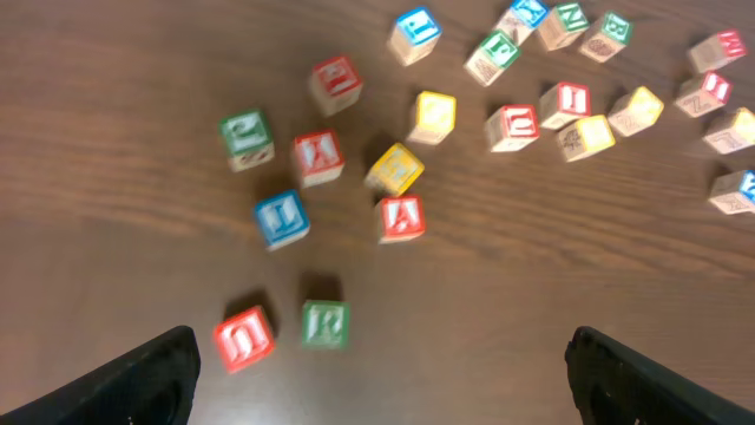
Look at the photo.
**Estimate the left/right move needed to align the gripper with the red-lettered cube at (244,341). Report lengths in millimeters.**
left by 86 millimeters

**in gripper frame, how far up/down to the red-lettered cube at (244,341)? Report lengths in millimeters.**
down by 109 millimeters

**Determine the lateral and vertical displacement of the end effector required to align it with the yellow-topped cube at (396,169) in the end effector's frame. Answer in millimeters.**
right by 13 millimeters / down by 26 millimeters

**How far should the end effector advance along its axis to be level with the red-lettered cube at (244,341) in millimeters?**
around 112 millimeters

